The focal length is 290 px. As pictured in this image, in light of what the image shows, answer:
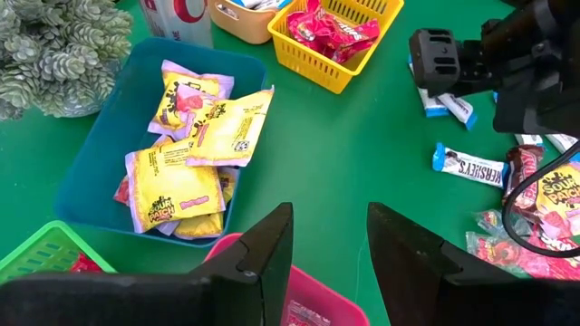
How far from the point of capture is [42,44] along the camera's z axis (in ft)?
0.711

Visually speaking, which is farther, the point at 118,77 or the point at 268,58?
the point at 268,58

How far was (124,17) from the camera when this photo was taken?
0.878 ft

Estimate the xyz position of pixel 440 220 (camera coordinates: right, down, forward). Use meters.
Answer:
(0.160, 0.059, 0.315)

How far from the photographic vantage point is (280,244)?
0.077 meters

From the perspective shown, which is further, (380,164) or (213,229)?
(380,164)

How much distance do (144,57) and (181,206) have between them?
0.501 feet

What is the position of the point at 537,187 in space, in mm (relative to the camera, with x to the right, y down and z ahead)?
(282, 25, 334)

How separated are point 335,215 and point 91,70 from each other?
256 mm

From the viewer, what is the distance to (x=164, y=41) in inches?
11.18

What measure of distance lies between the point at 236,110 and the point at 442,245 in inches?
8.99

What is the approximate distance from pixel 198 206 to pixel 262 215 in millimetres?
65

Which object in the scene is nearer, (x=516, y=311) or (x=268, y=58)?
(x=516, y=311)

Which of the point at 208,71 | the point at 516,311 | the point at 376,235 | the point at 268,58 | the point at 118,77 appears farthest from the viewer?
the point at 268,58

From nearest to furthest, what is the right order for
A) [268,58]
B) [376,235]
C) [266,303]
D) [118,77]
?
[266,303]
[376,235]
[118,77]
[268,58]

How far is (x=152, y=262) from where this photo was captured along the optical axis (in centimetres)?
26.2

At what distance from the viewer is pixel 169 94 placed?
295mm

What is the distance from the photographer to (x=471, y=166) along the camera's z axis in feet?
1.090

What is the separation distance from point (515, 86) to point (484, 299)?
0.258 m

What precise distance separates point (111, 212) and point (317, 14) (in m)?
0.312

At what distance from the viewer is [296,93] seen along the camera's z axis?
1.170ft

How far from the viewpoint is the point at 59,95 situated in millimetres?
237

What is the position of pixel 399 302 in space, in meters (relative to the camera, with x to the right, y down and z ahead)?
(0.028, 0.036, 0.077)
